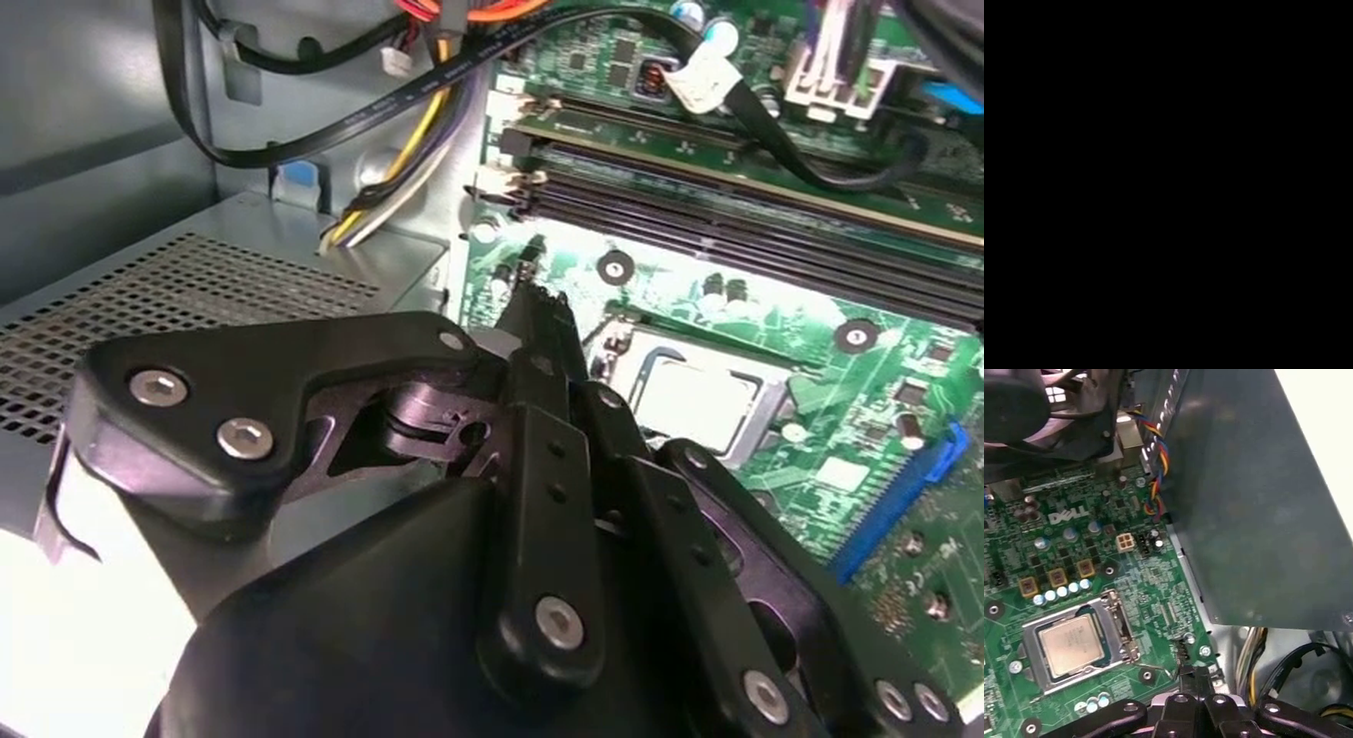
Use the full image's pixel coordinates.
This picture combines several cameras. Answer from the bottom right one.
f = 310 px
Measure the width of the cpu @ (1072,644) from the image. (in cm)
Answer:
About 3.3 cm.
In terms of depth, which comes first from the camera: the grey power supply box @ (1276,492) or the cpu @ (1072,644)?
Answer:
It's the grey power supply box.
